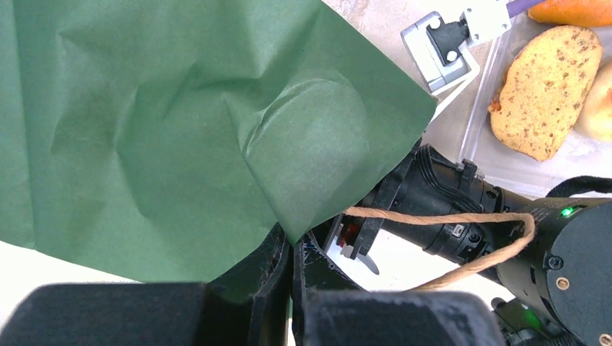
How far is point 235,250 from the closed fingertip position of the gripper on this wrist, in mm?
65

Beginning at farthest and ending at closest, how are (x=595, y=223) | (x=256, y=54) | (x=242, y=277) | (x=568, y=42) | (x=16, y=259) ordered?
1. (x=16, y=259)
2. (x=568, y=42)
3. (x=256, y=54)
4. (x=595, y=223)
5. (x=242, y=277)

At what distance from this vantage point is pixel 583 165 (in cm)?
31.0

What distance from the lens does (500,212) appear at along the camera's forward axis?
0.18 meters

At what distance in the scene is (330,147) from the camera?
0.14m

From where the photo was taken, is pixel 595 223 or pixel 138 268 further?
pixel 138 268

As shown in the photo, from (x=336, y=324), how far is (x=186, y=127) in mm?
187

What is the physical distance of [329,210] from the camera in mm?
142

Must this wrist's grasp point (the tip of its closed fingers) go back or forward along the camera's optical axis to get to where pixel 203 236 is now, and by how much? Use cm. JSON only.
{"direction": "forward", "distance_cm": 5.0}

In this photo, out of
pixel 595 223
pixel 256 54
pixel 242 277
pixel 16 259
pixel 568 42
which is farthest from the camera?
pixel 16 259

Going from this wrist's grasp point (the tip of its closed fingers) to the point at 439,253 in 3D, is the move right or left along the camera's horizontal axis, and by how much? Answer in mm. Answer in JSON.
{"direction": "right", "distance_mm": 89}

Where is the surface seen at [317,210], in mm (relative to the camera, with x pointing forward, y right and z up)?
(141, 3, -16)

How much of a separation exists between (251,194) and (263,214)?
0.56 inches

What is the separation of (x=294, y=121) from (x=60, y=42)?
15.8 centimetres

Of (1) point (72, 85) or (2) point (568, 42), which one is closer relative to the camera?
(1) point (72, 85)

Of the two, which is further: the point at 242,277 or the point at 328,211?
the point at 328,211

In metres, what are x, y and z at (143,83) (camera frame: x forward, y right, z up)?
(0.193, -0.104, 0.058)

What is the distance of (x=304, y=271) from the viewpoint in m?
0.09

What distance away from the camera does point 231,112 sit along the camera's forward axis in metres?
0.18

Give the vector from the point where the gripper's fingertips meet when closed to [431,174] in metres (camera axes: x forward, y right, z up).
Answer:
(0.038, 0.080, 0.025)

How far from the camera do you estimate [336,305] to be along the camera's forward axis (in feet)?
0.11

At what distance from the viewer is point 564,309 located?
114 millimetres

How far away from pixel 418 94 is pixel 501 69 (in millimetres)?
188

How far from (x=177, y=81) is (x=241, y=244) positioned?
10.9cm

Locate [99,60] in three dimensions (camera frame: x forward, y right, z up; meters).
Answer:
(0.190, -0.130, 0.072)

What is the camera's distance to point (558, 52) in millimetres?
260

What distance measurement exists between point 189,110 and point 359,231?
0.13 metres
